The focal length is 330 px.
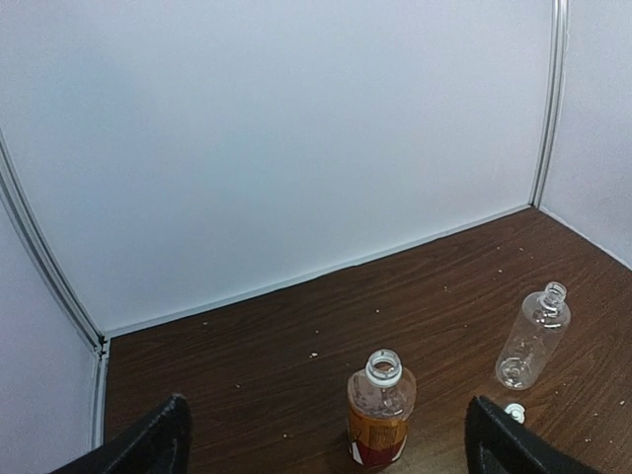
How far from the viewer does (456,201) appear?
2.428 feet

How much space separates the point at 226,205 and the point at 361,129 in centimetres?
27.2

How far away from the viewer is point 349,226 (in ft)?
2.154

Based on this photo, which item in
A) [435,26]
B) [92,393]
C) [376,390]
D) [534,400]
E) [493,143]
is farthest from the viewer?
[493,143]

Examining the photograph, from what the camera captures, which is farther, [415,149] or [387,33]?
[415,149]

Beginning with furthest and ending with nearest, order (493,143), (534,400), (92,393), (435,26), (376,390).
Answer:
1. (493,143)
2. (435,26)
3. (92,393)
4. (534,400)
5. (376,390)

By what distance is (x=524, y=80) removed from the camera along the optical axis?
0.642 meters

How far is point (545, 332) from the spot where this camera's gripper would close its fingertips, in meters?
0.353

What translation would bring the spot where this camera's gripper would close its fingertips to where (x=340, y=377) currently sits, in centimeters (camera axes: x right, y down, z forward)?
(2.1, 13.7, 36.4)

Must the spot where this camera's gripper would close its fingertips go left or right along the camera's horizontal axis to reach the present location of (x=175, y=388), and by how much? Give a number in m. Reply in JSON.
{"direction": "left", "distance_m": 0.234}

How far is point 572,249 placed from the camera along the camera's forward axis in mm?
647

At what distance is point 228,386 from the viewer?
0.453 metres

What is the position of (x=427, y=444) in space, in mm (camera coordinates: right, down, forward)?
(129, 249, 355)

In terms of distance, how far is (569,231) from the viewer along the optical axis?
2.331 feet

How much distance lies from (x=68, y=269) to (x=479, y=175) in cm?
89.6

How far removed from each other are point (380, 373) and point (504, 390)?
0.273 metres

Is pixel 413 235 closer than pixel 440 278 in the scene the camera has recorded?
No

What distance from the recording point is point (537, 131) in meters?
0.741

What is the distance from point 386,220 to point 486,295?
0.840ft

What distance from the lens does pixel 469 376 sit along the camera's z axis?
1.415 ft

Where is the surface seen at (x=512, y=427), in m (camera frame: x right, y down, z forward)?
(0.048, 0.047, 0.068)

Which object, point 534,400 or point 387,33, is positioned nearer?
point 534,400

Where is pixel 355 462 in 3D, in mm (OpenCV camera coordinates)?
(38, 264, 347)

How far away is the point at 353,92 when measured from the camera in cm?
52.5

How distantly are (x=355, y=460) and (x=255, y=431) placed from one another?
0.138m

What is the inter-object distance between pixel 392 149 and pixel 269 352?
1.404 ft

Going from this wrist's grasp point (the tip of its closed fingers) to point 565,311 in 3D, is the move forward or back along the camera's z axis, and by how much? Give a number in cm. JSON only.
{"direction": "forward", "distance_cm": 23.5}
